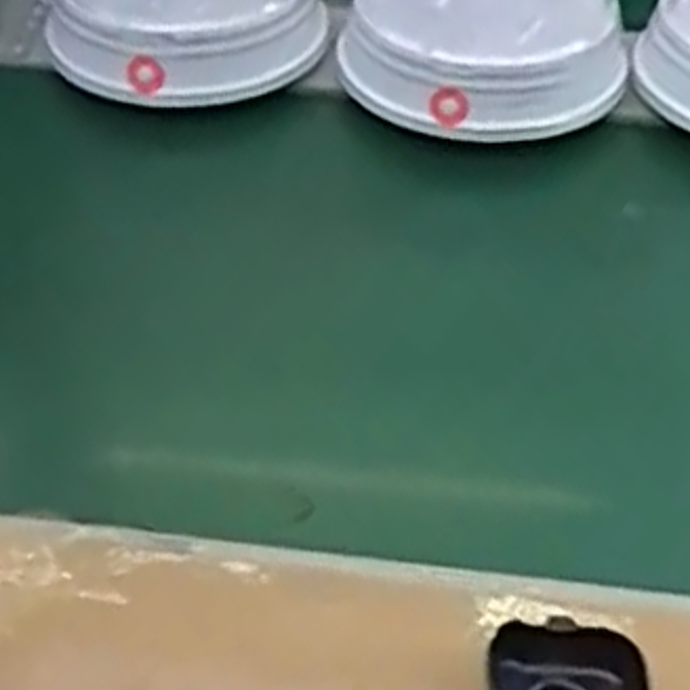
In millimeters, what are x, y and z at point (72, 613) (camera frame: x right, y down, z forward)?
(-95, 93, 453)

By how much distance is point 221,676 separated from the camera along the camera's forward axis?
439 millimetres

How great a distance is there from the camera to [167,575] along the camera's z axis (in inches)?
18.55

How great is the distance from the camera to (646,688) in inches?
16.44

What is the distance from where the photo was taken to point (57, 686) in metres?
0.430

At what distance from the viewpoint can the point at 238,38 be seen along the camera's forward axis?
662 mm

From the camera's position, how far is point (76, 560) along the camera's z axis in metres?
0.468

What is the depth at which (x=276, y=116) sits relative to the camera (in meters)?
0.693

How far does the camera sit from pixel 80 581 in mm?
462

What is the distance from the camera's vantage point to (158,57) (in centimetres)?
64.6

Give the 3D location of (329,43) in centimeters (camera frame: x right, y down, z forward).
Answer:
(-0.9, -16.4, 69.5)

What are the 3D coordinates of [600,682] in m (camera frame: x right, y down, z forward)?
(0.083, 0.109, 0.424)

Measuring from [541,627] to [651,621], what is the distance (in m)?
0.040
